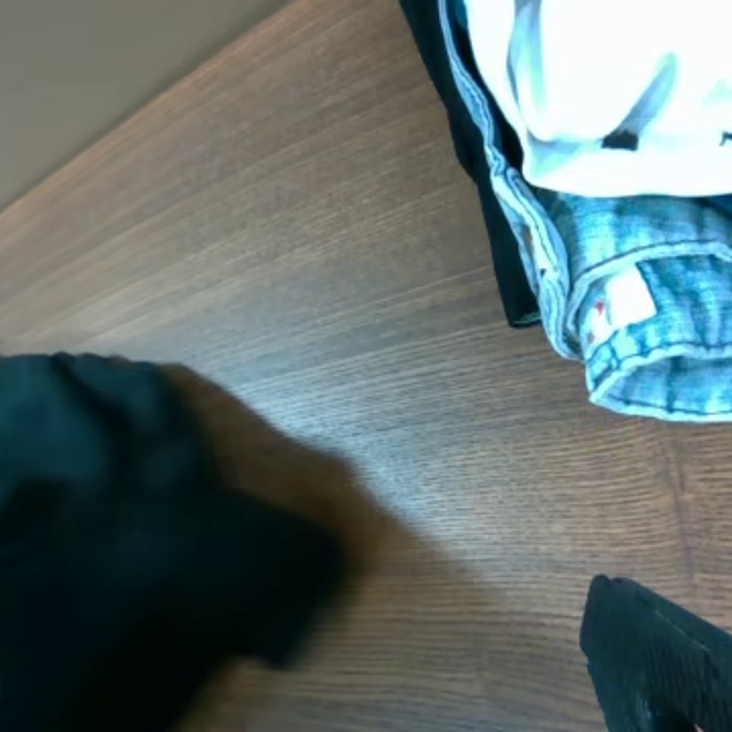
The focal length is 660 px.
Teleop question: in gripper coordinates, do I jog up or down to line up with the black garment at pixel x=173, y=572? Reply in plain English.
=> Shift down.
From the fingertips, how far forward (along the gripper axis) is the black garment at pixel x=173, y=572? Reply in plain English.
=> Approximately 170 mm.
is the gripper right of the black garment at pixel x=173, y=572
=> yes
